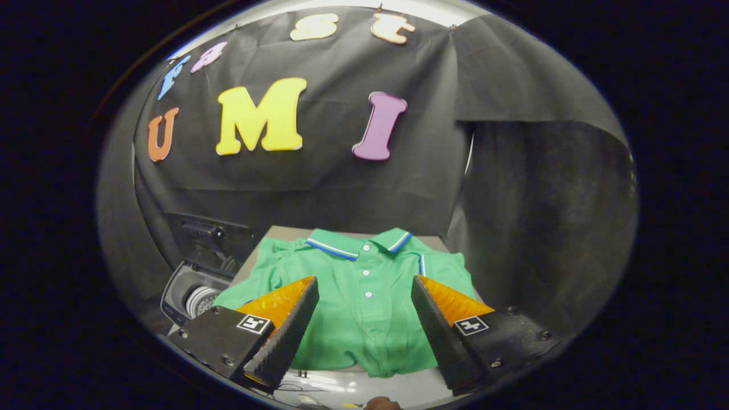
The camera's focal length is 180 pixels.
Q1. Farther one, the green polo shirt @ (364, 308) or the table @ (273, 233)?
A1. table

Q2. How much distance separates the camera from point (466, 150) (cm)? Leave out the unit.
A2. 59.9

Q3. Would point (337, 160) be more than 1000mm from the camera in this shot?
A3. no

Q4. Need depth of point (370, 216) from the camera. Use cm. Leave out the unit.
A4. 69.8

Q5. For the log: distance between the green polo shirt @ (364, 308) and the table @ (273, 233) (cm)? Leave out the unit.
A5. 25.4

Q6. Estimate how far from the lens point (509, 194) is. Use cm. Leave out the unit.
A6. 42.6

